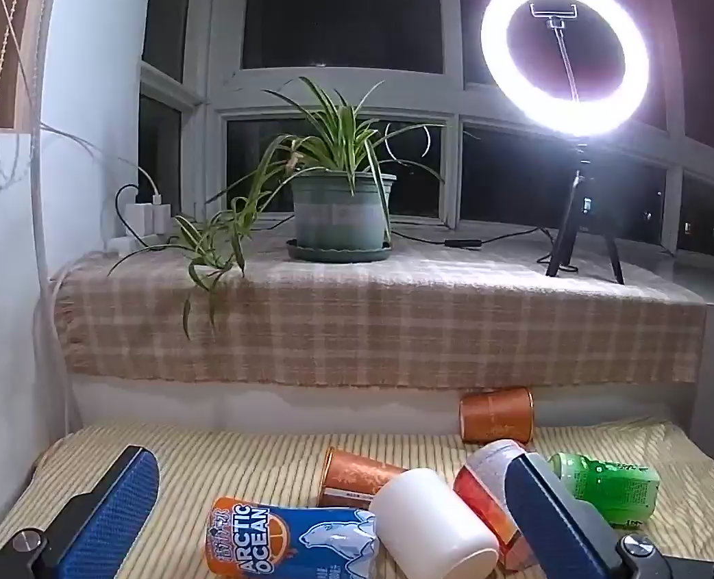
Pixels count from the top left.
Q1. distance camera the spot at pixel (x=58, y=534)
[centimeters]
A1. Roughly 5.6 cm.

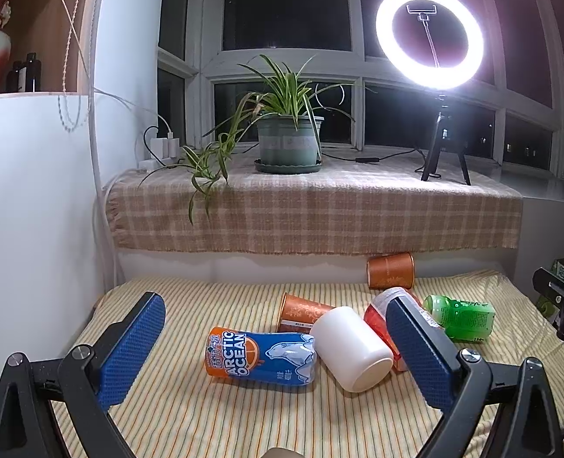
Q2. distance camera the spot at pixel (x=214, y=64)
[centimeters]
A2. Roughly 99.4 cm.

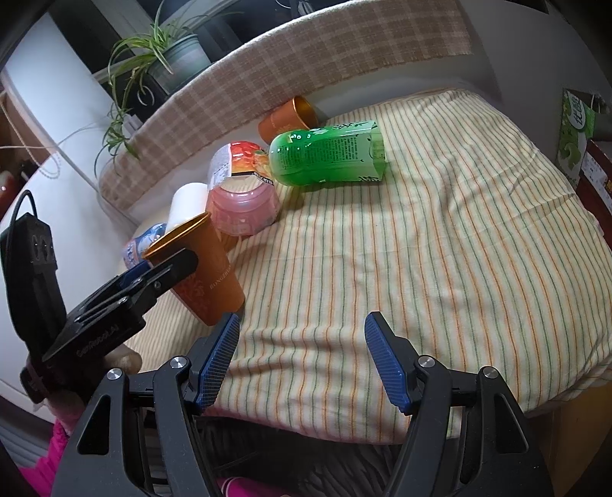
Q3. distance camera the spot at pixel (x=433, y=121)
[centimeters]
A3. Roughly 22.6 cm.

